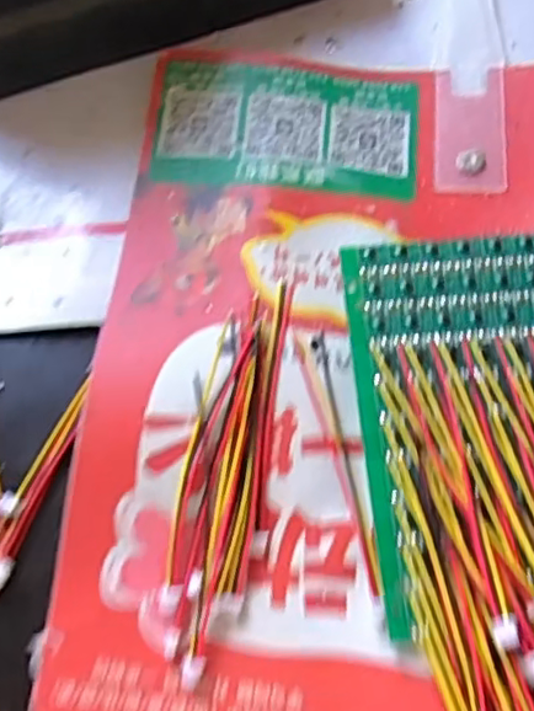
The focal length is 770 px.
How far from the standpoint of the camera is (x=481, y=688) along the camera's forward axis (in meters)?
0.172

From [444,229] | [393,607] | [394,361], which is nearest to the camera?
[393,607]

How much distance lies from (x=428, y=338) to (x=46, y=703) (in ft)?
0.425

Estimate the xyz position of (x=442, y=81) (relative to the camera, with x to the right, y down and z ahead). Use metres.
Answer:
(0.055, -0.087, 0.244)

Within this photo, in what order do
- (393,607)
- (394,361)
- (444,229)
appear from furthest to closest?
(444,229) → (394,361) → (393,607)

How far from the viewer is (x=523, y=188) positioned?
0.750 ft

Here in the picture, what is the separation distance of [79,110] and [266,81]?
61 millimetres

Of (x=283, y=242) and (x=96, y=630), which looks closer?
(x=96, y=630)

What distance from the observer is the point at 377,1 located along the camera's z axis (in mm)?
267

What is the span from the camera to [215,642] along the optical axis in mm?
188

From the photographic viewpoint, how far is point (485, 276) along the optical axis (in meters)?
0.213

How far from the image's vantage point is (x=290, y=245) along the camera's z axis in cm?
22.4

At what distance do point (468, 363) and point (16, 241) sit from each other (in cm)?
13.6

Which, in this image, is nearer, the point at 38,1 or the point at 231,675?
the point at 231,675

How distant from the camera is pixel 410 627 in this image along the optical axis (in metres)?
0.184

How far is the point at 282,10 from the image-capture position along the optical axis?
26.1 cm

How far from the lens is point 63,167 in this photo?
239 millimetres

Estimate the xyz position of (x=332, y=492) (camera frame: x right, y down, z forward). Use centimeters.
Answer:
(1.6, 3.4, 19.9)

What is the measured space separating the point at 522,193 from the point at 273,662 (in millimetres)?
146

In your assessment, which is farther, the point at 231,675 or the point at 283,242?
the point at 283,242

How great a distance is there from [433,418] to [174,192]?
0.101 m

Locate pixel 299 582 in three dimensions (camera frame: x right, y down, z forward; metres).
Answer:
(0.008, 0.055, 0.193)

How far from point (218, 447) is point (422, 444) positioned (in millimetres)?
51
